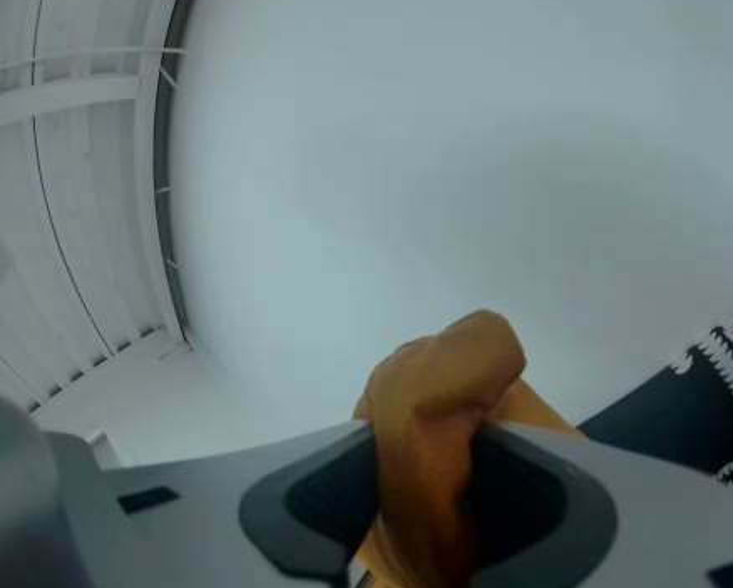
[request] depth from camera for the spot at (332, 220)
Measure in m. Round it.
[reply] 0.64 metres
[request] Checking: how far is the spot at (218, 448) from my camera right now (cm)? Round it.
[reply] 160 centimetres
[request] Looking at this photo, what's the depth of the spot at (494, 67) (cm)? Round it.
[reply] 30 centimetres
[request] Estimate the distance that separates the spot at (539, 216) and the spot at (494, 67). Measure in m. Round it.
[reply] 0.27 metres
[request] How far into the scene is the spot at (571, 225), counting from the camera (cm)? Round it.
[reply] 32 centimetres
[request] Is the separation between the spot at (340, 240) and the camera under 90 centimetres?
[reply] yes
